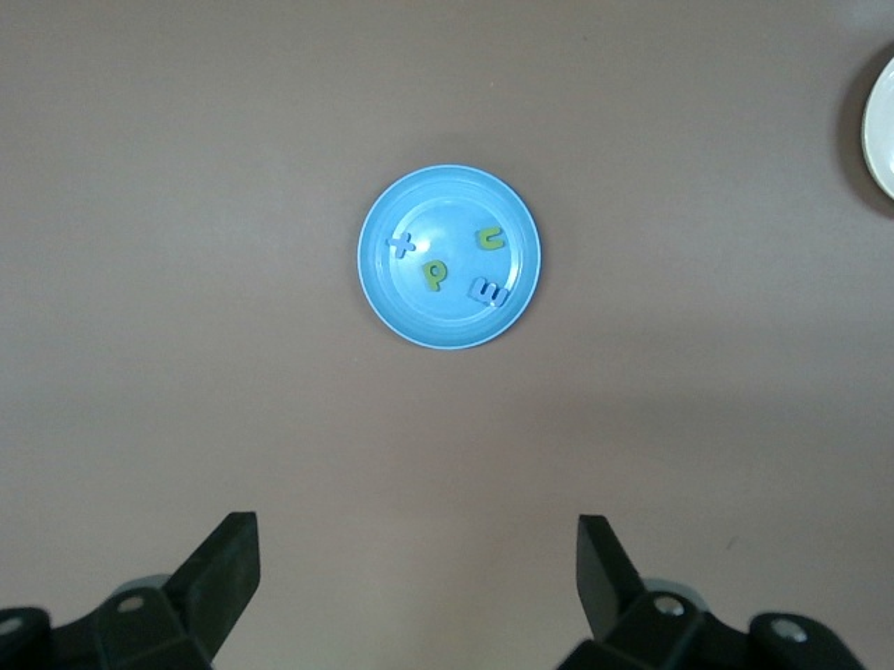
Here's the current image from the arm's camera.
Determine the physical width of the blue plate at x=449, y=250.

About 0.199 m.

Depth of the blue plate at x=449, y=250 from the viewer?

Estimated at 0.607 m.

